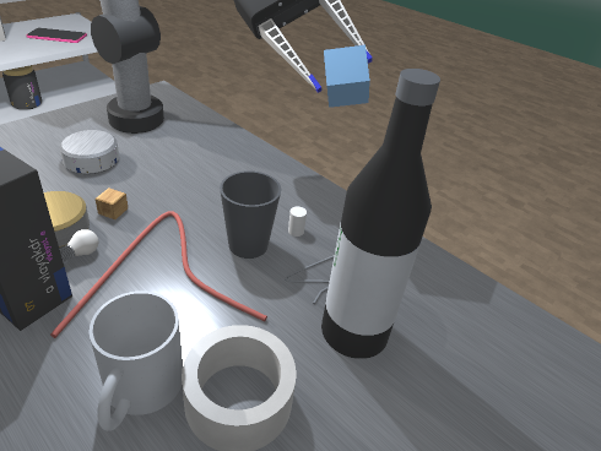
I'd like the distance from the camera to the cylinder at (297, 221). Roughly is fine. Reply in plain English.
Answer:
The depth is 65 cm.
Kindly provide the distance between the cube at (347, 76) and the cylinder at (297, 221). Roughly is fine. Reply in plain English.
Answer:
Roughly 20 cm.
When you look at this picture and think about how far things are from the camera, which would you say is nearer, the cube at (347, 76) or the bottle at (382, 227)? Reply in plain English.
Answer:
The bottle is in front.
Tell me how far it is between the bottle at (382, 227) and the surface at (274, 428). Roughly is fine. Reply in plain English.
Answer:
Roughly 20 cm in a straight line.
